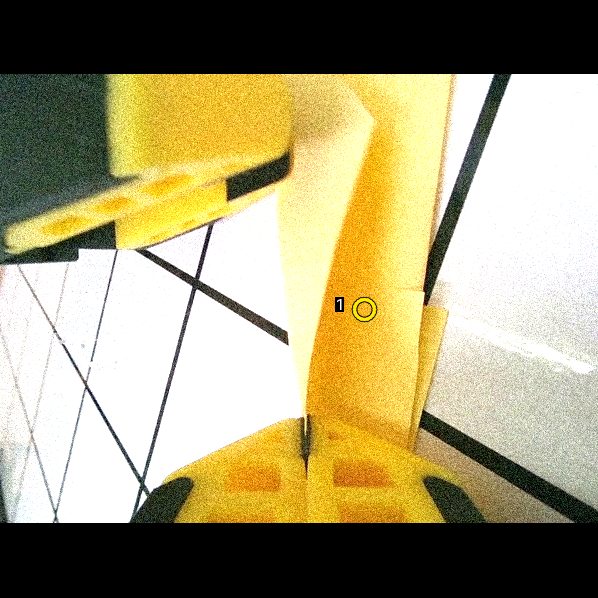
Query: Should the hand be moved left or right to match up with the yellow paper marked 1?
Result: right
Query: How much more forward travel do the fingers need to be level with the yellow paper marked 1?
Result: 0.017 meters
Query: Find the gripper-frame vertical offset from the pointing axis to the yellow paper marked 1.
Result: up by 0.028 meters
